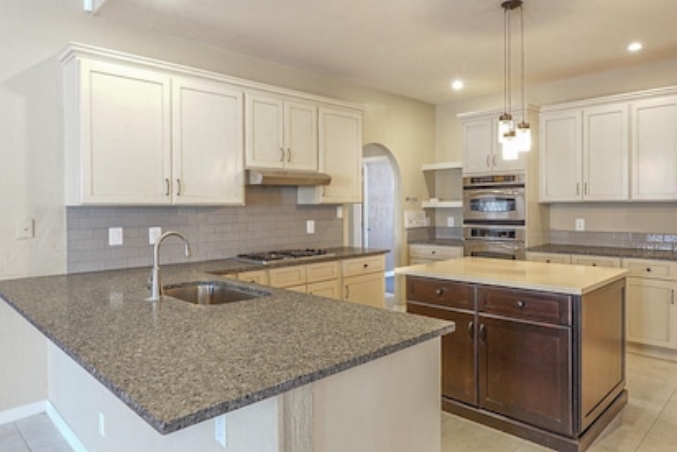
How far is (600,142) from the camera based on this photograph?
447cm

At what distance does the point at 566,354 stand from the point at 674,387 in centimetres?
163

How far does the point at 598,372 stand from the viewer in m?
2.67

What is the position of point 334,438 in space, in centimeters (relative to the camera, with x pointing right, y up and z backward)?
(-1, -64, -147)

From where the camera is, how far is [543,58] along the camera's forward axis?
433cm

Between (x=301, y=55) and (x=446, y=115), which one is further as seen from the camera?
(x=446, y=115)

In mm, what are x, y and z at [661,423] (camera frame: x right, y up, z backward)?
(2022, -1233, -2832)

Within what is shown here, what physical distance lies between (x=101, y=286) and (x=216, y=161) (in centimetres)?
134

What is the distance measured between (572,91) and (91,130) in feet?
15.2

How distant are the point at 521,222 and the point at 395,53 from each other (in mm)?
2182

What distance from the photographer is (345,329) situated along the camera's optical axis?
5.65ft

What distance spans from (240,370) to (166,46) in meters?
3.34

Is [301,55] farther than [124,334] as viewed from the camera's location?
Yes

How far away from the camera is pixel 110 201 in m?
3.32

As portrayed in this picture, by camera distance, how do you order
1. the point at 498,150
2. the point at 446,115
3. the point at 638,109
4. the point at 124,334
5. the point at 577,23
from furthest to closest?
the point at 446,115, the point at 498,150, the point at 638,109, the point at 577,23, the point at 124,334

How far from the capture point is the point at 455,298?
2.96 m

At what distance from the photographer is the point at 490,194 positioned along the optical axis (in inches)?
204

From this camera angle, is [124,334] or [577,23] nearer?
[124,334]

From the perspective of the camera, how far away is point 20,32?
3225mm

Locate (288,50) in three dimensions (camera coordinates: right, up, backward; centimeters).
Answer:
(-43, 156, -423)

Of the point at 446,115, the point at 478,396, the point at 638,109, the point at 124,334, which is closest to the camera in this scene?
the point at 124,334

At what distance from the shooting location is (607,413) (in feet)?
9.10

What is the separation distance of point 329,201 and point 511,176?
2012 mm
